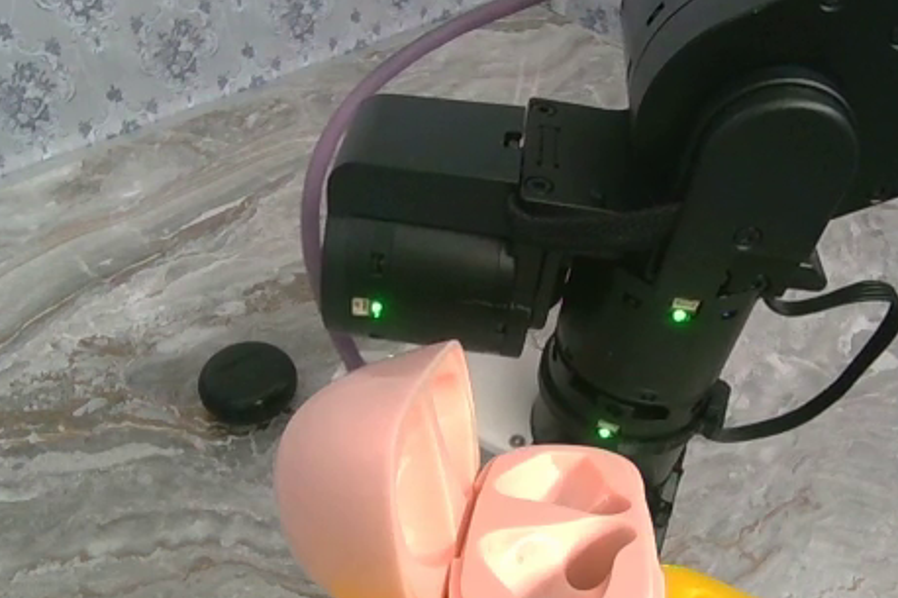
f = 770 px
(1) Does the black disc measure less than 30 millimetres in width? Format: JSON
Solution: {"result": false}
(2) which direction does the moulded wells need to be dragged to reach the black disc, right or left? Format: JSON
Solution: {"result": "left"}
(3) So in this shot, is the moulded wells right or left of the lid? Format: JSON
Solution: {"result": "right"}
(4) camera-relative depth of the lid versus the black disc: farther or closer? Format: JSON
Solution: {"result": "closer"}
